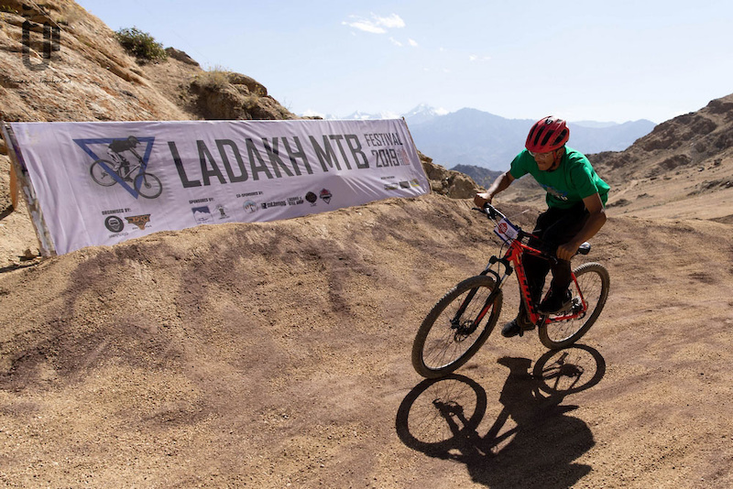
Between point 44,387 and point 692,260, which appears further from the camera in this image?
point 692,260

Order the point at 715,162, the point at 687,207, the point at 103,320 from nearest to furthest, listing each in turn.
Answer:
1. the point at 103,320
2. the point at 687,207
3. the point at 715,162

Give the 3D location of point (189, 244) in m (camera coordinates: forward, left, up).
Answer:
(5.53, 2.39, -0.01)

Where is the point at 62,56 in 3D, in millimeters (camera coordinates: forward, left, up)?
(9914, 7346, 4554)

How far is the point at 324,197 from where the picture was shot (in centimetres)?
816

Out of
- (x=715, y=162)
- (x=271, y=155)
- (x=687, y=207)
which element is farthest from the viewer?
(x=715, y=162)

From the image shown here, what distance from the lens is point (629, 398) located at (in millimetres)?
3830

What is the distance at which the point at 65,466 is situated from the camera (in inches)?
114

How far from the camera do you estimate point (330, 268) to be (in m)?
6.04

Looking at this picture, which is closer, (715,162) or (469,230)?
(469,230)

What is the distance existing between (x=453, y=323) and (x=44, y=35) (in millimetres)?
12398

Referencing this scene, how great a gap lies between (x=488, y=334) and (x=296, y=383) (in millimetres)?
1988

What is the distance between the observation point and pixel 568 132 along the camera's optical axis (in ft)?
11.5

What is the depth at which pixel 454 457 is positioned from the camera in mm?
3166

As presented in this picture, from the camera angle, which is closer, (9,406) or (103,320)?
(9,406)

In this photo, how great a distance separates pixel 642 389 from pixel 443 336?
201cm

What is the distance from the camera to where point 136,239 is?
564 cm

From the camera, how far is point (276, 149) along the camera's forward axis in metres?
7.89

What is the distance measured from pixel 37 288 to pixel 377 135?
7.24m

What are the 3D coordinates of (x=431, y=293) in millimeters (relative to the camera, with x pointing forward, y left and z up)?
(6164, -971, -737)

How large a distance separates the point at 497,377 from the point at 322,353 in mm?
1883

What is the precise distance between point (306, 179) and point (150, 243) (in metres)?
3.40

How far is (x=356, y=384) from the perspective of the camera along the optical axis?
4082mm
